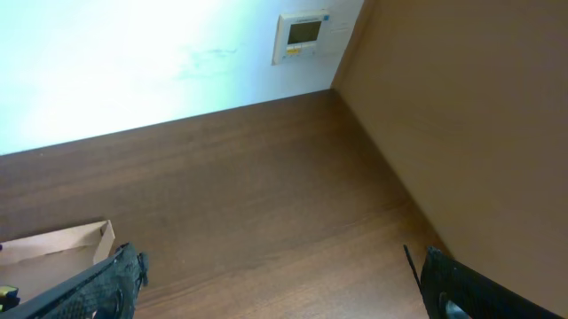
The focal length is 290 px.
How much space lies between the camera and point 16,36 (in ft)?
1.51

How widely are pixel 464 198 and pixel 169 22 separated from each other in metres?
0.69

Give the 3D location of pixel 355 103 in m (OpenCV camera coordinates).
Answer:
(0.217, -0.163, 0.844)

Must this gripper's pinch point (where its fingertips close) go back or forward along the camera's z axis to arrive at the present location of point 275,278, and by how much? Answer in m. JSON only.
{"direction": "forward", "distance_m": 0.471}

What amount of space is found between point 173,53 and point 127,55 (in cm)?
8.7

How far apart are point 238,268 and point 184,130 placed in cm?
37.1

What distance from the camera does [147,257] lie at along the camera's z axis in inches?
21.56

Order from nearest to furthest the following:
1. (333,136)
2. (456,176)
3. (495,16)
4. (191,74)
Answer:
(495,16) < (456,176) < (191,74) < (333,136)

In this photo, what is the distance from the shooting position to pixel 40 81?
53.1cm

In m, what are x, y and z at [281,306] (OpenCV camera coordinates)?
(0.001, 0.278, 0.540)

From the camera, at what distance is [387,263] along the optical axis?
2.027 ft

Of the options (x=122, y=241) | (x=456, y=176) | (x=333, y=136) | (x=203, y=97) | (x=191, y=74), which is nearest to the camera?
(x=122, y=241)

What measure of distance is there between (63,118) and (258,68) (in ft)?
1.47

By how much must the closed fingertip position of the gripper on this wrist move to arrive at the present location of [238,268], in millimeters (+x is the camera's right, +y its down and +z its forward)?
(-84, 180, 471)

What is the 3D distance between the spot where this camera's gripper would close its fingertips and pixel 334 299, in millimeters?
535

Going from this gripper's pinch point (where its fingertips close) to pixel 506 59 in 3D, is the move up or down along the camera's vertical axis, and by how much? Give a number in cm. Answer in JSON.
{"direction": "up", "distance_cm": 19.7}

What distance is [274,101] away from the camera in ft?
2.76

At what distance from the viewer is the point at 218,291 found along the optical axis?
537 millimetres

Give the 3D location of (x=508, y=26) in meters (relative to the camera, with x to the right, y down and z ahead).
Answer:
(0.359, -0.210, 0.451)

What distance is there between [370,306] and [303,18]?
62.2 centimetres

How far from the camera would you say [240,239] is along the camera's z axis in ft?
1.96

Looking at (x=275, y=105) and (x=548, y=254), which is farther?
(x=275, y=105)

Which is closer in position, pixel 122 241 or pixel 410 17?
pixel 122 241

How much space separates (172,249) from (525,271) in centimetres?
66.2

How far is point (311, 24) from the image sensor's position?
2.175ft

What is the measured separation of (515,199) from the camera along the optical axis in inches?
19.91
